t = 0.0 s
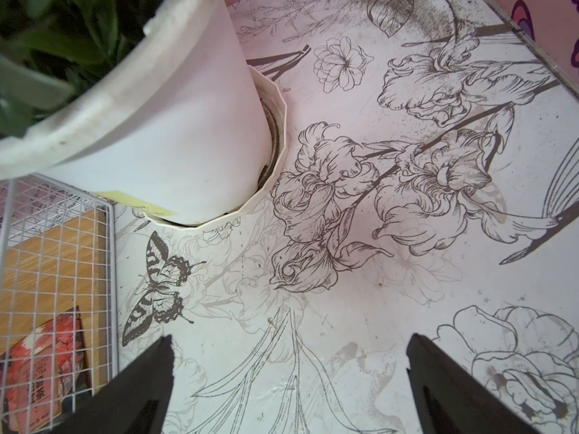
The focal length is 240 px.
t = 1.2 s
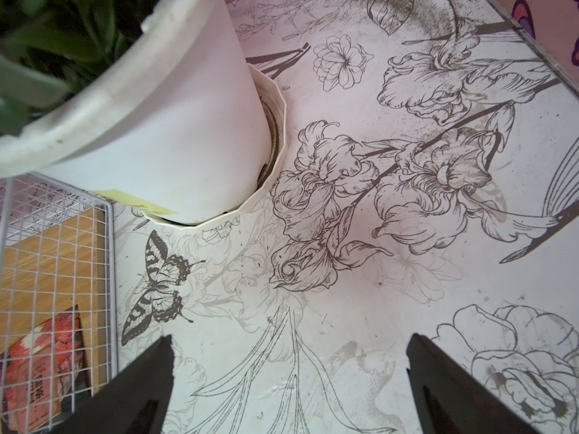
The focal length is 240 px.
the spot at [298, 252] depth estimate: 196 millimetres
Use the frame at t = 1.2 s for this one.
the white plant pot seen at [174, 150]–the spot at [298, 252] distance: 113 millimetres
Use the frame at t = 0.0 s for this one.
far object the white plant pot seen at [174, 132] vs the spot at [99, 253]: the spot at [99, 253]
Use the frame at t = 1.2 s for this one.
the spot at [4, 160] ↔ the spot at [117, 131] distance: 35 millimetres
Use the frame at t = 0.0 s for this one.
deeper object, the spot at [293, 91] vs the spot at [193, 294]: the spot at [293, 91]
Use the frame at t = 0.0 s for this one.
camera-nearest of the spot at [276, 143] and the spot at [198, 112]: the spot at [198, 112]
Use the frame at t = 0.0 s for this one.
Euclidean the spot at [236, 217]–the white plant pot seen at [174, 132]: 99 millimetres
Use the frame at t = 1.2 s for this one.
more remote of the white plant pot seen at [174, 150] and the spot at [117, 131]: the white plant pot seen at [174, 150]
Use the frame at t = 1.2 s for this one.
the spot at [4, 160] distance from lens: 84 millimetres
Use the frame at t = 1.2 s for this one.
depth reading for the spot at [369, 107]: 218 millimetres
